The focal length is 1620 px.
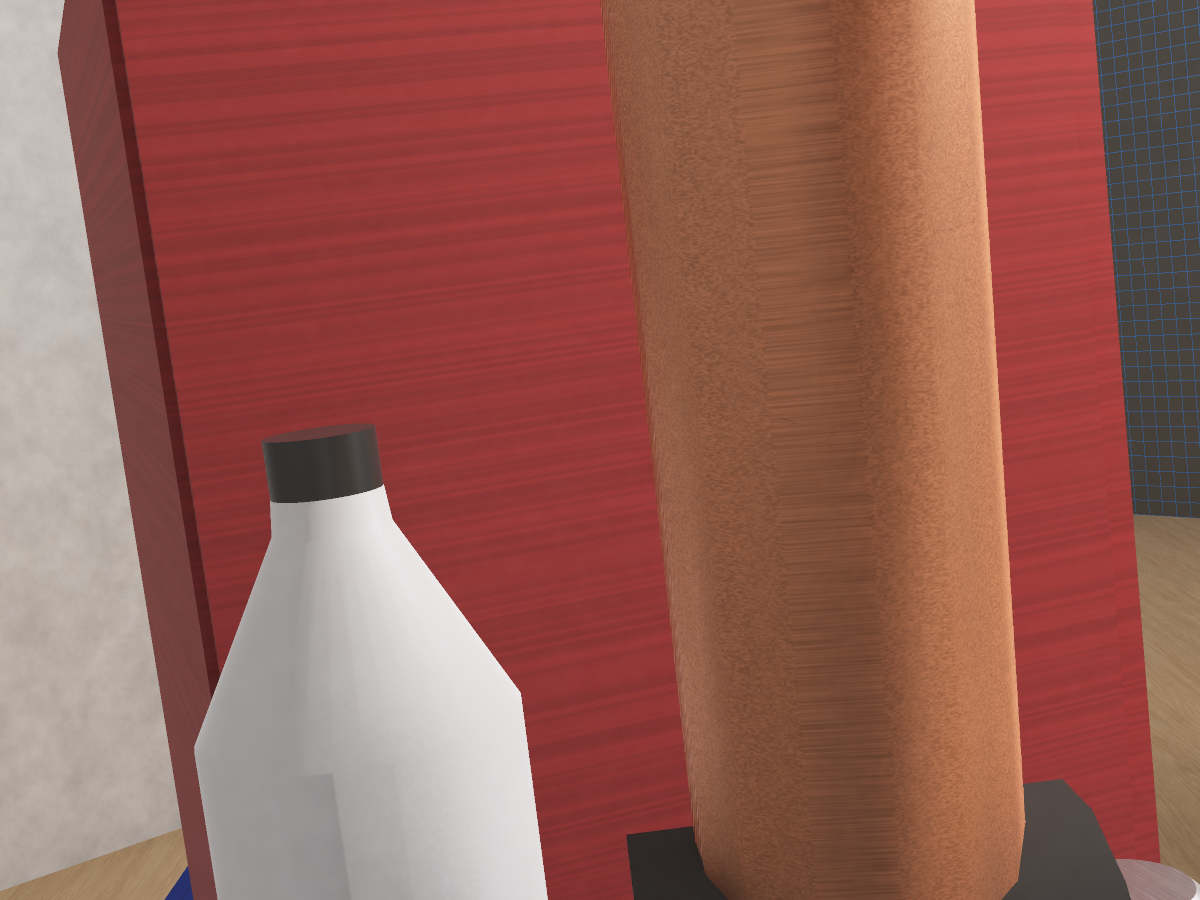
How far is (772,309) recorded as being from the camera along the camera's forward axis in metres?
0.303

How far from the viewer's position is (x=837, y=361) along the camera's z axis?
303 millimetres

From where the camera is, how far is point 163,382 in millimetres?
472

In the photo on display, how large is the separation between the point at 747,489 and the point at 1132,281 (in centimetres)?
442.3

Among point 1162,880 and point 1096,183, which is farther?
point 1096,183

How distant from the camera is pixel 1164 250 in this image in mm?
4381

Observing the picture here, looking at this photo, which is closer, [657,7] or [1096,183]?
[657,7]

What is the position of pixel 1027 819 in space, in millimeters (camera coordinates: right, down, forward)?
(95, 82, 359)

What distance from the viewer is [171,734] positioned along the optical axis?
2.528ft

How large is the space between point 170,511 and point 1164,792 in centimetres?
230.0

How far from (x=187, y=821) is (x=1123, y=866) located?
1.416ft

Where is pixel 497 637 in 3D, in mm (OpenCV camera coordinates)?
(-32, 59, 508)

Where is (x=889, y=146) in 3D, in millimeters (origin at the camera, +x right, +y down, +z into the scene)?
(53, -55, 297)

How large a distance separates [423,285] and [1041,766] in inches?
11.06

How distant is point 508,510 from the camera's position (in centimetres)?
50.6

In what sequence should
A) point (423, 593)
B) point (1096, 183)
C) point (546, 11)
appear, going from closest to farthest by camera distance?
point (423, 593) → point (546, 11) → point (1096, 183)

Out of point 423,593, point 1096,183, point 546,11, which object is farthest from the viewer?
point 1096,183

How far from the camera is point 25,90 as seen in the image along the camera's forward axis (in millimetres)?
2708

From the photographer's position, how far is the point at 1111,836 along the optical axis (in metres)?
0.593

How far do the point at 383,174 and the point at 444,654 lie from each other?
15.2cm

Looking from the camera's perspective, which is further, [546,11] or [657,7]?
[546,11]

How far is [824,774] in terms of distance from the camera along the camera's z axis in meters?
0.324
